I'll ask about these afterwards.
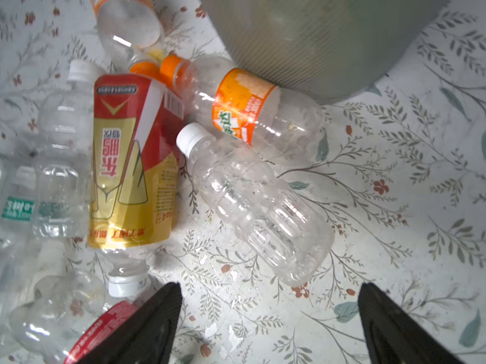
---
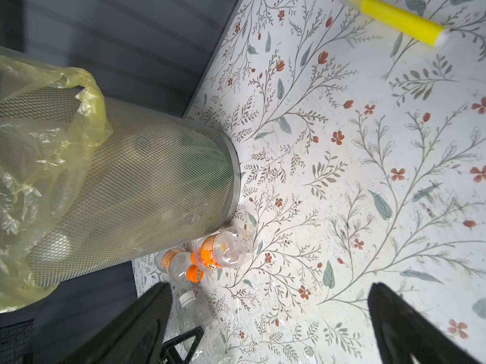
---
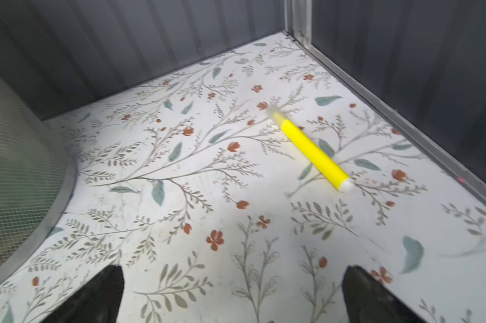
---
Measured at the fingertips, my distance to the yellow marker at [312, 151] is 16.3 cm.
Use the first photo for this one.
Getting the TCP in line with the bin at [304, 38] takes 2.5 cm to the right and 10.4 cm up.
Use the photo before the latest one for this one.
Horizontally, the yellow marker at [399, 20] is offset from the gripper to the right.
